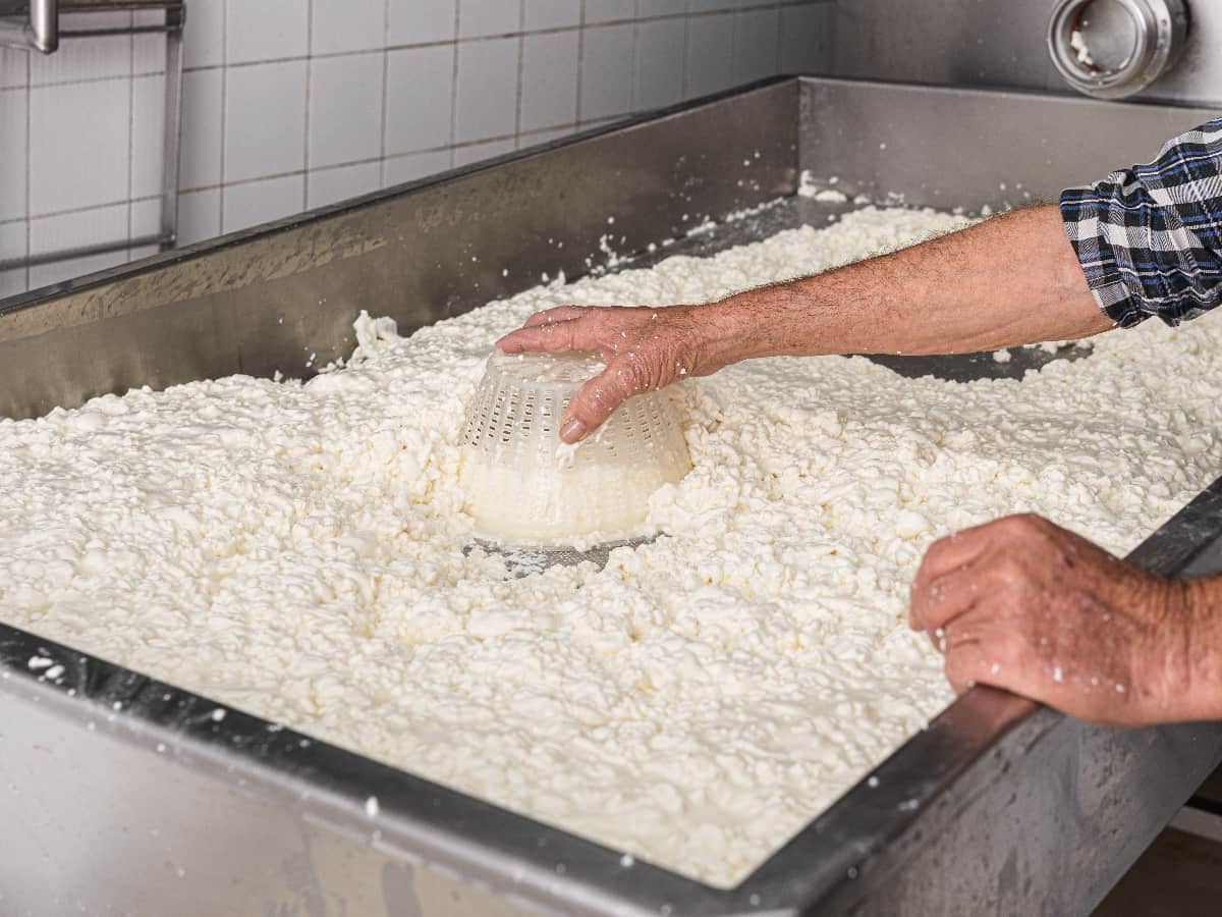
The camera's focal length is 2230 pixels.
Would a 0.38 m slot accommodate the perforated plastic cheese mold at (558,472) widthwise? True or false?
True.
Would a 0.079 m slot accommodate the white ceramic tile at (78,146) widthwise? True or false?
False.
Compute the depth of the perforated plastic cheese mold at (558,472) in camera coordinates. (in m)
1.800 m.
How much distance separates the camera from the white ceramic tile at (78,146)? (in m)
2.227 m.
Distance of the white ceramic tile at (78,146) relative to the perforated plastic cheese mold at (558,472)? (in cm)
72.5 cm.
